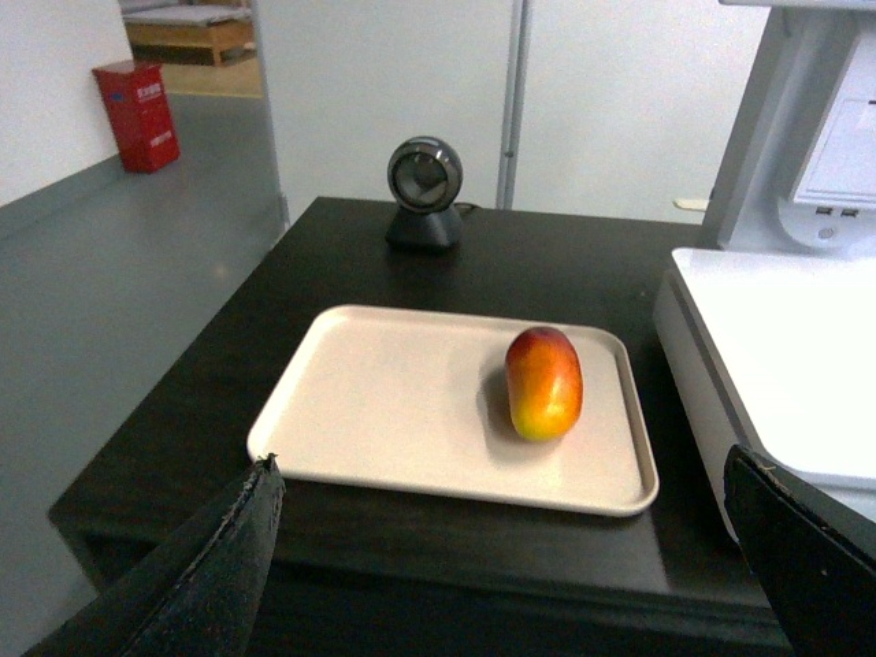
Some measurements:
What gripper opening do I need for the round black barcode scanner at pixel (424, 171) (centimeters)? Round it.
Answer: 8 cm
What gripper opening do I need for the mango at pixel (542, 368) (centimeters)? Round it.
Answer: 6 cm
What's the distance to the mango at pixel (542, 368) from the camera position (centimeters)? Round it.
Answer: 42 cm
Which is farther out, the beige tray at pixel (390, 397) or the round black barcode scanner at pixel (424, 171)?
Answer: the round black barcode scanner
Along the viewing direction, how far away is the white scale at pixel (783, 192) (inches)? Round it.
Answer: 21 in
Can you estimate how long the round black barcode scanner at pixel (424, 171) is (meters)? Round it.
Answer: 0.13 m
